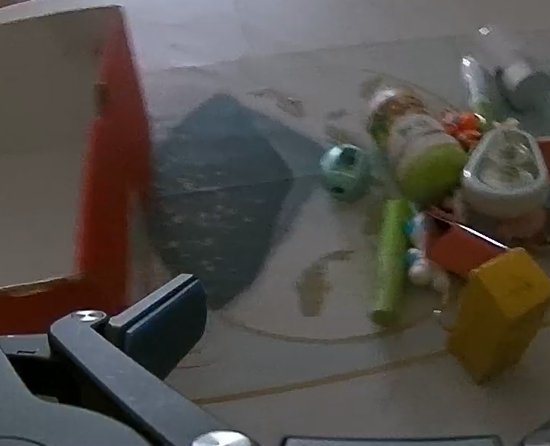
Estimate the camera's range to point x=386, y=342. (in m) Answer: 0.305m
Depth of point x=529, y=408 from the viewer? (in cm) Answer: 27.0cm
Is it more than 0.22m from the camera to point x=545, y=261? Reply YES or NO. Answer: YES
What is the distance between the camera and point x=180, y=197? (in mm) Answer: 385mm
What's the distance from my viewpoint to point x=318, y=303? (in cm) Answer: 32.6cm
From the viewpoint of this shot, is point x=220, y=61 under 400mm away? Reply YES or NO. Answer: NO
